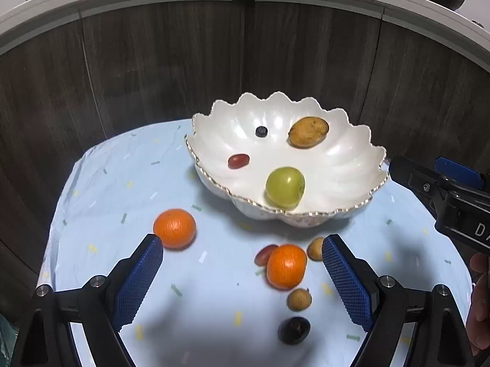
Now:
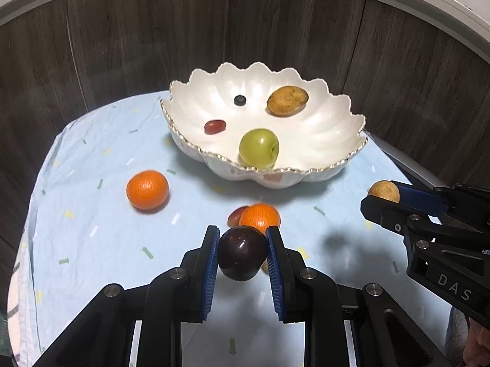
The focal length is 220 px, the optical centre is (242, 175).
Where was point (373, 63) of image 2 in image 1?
[390, 88]
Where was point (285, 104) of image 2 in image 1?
[307, 136]
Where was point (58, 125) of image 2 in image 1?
[75, 150]
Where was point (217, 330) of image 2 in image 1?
[246, 363]
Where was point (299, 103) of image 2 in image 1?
[320, 134]
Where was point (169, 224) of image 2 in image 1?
[196, 262]
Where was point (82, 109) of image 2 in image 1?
[100, 134]
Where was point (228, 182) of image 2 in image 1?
[255, 221]
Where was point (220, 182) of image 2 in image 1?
[247, 221]
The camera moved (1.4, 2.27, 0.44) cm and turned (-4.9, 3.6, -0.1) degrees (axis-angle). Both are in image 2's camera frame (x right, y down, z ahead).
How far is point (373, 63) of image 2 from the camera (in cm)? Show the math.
Match in image 1: (390, 88)
Lens distortion: too large to triangulate
Depth ≈ 36.5 cm
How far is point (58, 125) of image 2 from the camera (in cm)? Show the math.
Match in image 1: (75, 150)
Lens distortion: too large to triangulate
Depth ≈ 34.5 cm
